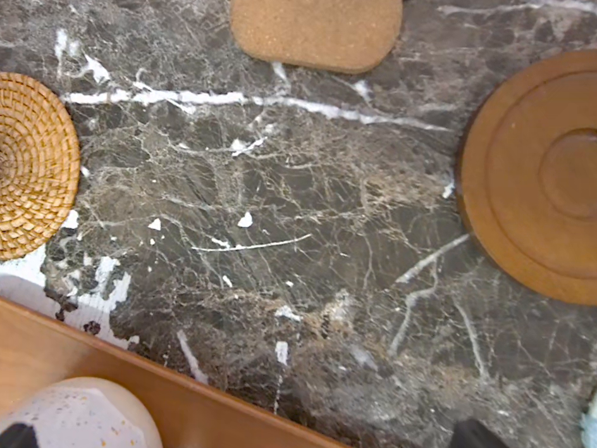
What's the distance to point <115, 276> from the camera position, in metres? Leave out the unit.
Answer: 0.236
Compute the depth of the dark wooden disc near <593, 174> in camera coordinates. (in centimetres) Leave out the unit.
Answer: 21.8
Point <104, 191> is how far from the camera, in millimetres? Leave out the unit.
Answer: 235
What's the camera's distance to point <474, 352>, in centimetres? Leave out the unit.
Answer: 22.8
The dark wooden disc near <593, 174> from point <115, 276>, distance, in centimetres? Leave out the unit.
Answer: 24.7
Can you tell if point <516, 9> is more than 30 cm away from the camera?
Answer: Nope
